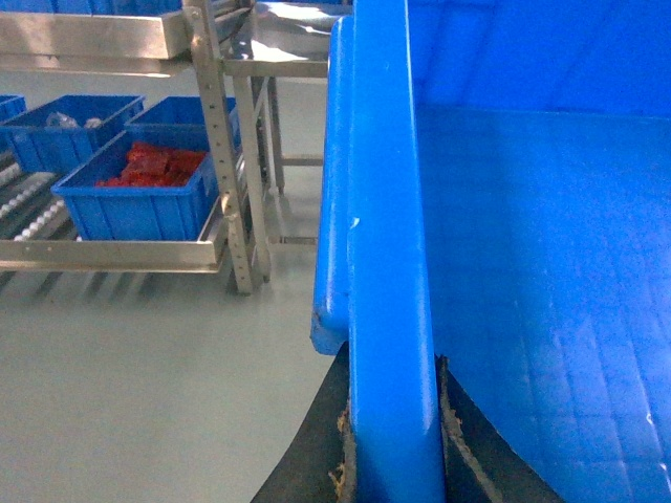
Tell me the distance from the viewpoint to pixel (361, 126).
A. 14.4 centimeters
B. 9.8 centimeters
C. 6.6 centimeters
B
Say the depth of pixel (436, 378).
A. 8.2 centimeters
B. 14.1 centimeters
A
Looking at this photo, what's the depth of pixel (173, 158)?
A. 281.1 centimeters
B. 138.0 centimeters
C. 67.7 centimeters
B
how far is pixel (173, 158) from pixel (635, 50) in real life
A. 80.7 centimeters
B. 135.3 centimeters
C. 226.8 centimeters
B
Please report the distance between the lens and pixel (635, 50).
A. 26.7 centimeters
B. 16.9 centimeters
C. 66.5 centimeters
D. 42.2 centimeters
A
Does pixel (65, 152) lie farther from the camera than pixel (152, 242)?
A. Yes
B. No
A
